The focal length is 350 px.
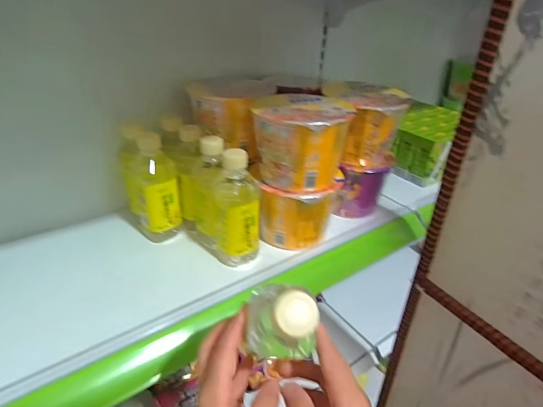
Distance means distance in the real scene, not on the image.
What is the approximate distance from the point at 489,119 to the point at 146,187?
49.1 centimetres

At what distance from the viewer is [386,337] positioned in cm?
86.9

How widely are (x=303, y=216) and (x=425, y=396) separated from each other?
50.7cm

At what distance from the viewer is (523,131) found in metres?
0.455

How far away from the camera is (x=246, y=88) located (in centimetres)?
56.9

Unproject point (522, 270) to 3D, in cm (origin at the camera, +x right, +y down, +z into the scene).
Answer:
(35.6, 9.5, 50.4)

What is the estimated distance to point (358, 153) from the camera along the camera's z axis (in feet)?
1.927

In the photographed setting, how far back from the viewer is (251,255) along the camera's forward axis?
53.8 centimetres

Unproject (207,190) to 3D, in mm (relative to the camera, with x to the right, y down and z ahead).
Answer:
(-92, -19, 513)

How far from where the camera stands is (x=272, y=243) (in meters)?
0.564

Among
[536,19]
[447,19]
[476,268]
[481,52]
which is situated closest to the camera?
[536,19]

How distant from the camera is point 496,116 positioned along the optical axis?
477mm

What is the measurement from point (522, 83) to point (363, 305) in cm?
63.5

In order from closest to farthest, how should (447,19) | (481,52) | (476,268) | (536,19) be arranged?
(536,19)
(481,52)
(447,19)
(476,268)

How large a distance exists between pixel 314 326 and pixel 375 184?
0.421 m

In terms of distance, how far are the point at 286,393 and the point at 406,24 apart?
1.963 feet

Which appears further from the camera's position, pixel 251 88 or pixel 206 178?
pixel 251 88

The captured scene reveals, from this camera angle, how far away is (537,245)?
0.482 meters

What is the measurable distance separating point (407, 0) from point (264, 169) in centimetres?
37.8

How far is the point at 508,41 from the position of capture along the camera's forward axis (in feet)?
1.447

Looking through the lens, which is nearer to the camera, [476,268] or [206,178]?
[206,178]

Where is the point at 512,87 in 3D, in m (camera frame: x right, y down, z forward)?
(0.307, -0.148, 0.453)
